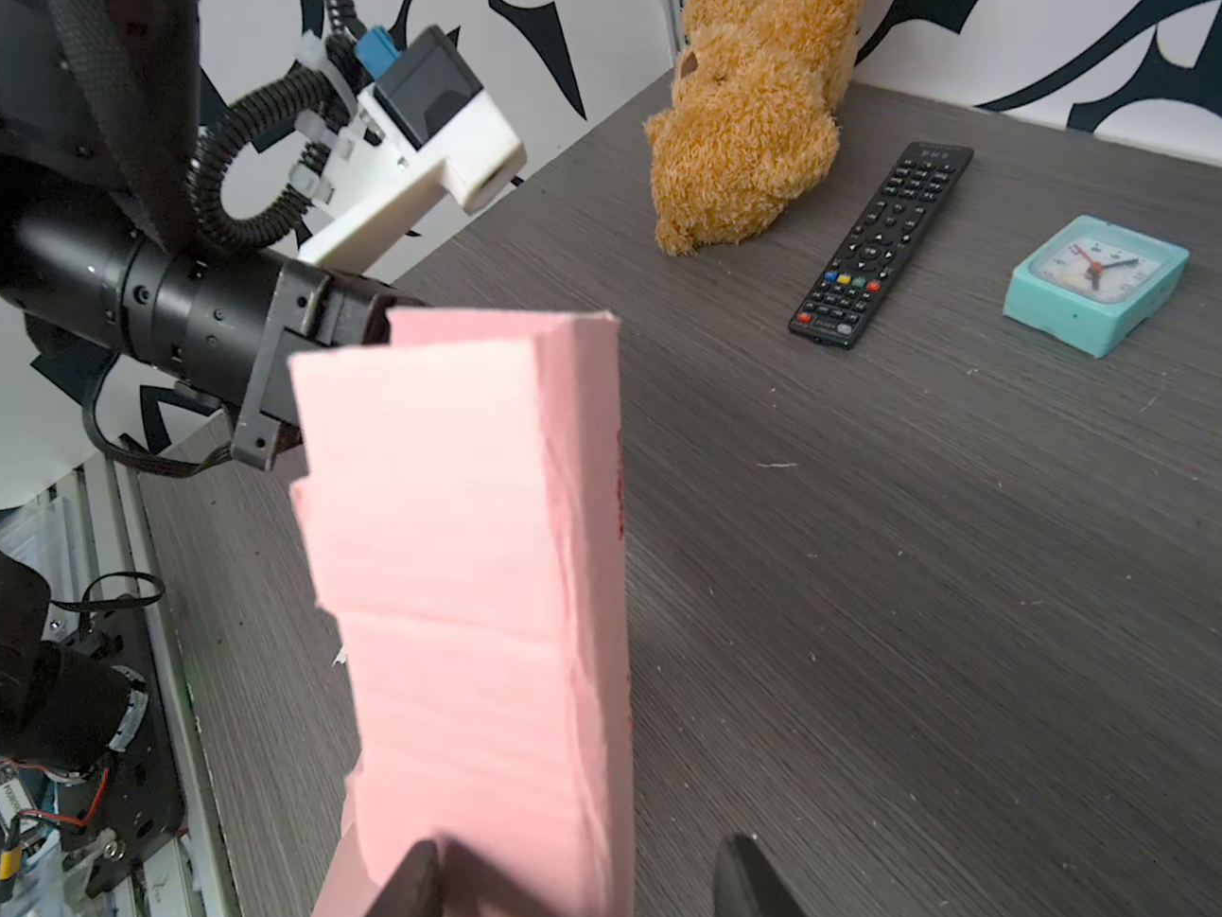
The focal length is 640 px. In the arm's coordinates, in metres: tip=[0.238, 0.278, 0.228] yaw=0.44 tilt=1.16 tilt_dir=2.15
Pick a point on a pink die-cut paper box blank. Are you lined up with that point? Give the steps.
Pink die-cut paper box blank: at (457, 501)
Going straight down, the gripper lands at: (576, 868)
Error right in the picture ≈ 0.003 m
Error up in the picture ≈ 0.025 m
Picture right, in the arm's axes = (cos(yaw), sin(yaw)) = (cos(0.44), sin(0.44)) = (0.905, 0.426)
Picture up, in the arm's axes = (-sin(yaw), cos(yaw)) = (-0.426, 0.905)
Move = error right · picture right + error up · picture up = 0.003 · (0.905, 0.426) + 0.025 · (-0.426, 0.905) = (-0.008, 0.024) m
Target = tip + move = (0.238, 0.278) + (-0.008, 0.024) = (0.230, 0.302) m
Distance to move = √((-0.008)² + 0.024²) = 0.025 m
Lined up (within 0.02 m)? 0.025 ≥ 0.02, so no
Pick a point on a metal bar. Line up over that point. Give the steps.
Metal bar: at (204, 839)
Going straight down, the gripper lands at: (576, 868)
Error right in the picture ≈ -0.292 m
Error up in the picture ≈ 0.070 m
Picture right, in the arm's axes = (cos(yaw), sin(yaw)) = (cos(0.44), sin(0.44)) = (0.905, 0.426)
Picture up, in the arm's axes = (-sin(yaw), cos(yaw)) = (-0.426, 0.905)
Move = error right · picture right + error up · picture up = -0.292 · (0.905, 0.426) + 0.070 · (-0.426, 0.905) = (-0.294, -0.061) m
Target = tip + move = (0.238, 0.278) + (-0.294, -0.061) = (-0.056, 0.217) m
Distance to move = √((-0.294)² + (-0.061)²) = 0.300 m
Lined up before moving (within 0.02 m)? 0.300 ≥ 0.02, so no
